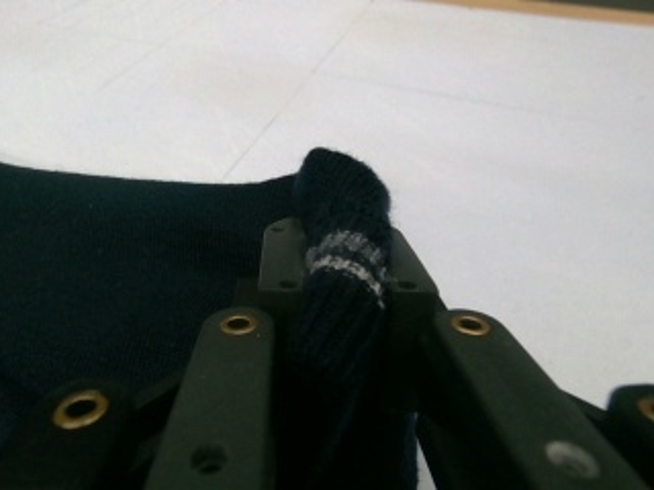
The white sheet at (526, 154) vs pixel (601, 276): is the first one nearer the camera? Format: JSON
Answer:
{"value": false}
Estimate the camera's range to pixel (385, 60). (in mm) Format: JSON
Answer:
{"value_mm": 301}
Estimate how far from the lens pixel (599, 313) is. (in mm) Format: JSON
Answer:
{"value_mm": 167}
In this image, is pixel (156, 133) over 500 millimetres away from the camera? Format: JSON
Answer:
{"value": false}
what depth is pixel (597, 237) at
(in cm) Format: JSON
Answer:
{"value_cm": 19.4}
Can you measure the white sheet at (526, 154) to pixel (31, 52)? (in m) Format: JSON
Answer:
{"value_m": 0.316}
